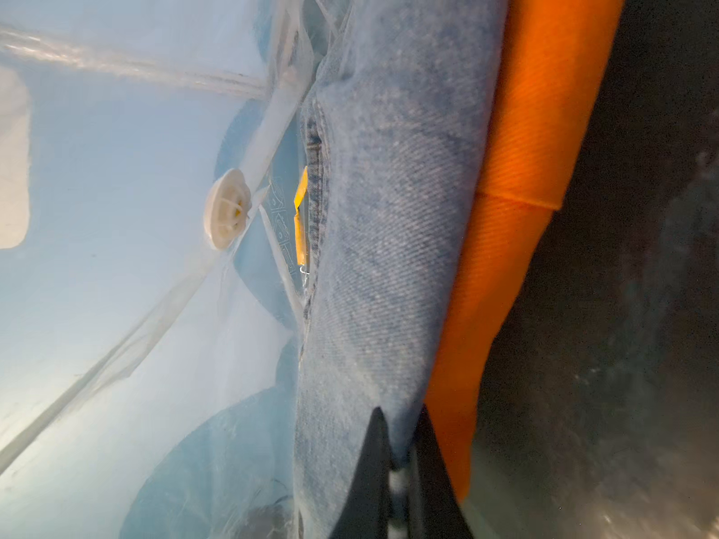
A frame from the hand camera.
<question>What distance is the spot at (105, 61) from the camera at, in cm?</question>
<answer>57.9 cm.</answer>
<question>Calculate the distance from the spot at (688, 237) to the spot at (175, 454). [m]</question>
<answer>0.909 m.</answer>
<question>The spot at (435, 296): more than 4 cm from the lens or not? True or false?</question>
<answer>True.</answer>
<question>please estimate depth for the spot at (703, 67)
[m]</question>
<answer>0.071 m.</answer>
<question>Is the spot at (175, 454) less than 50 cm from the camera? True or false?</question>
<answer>False.</answer>
